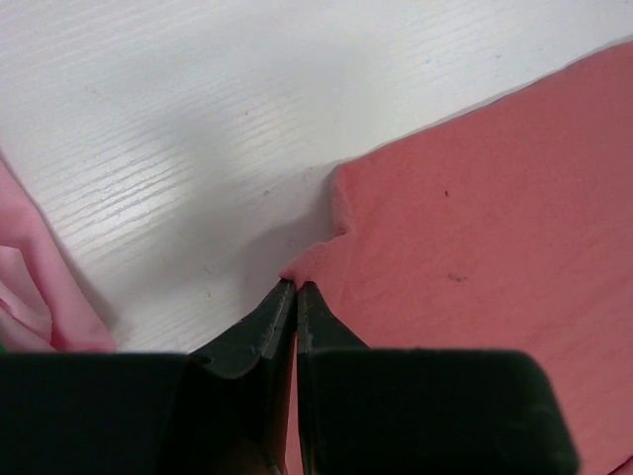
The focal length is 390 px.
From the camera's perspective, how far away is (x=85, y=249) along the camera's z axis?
0.581 feet

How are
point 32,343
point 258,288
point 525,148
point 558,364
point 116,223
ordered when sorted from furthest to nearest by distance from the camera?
point 558,364
point 525,148
point 258,288
point 116,223
point 32,343

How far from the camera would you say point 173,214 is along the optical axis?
0.605ft

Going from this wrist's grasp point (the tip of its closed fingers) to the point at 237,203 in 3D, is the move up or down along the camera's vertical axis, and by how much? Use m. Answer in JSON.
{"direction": "up", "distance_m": 0.037}

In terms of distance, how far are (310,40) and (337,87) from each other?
1.00 inches

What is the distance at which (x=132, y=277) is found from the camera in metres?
0.18

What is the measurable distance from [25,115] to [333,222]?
5.74 inches

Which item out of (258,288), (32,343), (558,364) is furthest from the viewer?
(558,364)

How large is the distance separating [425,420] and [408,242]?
19.6 cm

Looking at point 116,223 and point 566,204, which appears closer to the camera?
point 116,223

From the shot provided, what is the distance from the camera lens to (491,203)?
0.752ft

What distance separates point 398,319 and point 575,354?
0.15m

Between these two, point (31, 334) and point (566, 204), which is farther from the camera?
point (566, 204)

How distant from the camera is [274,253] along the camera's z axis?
201mm

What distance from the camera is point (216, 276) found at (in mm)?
196

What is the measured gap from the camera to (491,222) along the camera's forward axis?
23.2cm

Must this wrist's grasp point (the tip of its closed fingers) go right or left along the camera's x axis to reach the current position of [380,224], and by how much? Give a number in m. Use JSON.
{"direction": "right", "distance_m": 0.043}

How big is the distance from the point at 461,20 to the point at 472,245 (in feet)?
0.41

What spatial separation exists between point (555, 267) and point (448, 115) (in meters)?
0.13

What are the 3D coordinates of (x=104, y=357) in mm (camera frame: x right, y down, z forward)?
(-18, 10, 34)

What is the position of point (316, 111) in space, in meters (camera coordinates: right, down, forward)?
(0.002, -0.066, 0.192)

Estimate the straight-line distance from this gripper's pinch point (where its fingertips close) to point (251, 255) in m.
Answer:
0.06

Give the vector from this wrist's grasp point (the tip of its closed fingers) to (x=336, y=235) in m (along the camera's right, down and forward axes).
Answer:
(0.018, -0.021, 0.056)

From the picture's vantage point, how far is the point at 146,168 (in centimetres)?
17.7

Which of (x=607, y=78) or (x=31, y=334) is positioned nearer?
(x=31, y=334)

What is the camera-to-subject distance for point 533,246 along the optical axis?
0.24m

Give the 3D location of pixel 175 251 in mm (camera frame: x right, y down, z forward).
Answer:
(-67, 4, 188)
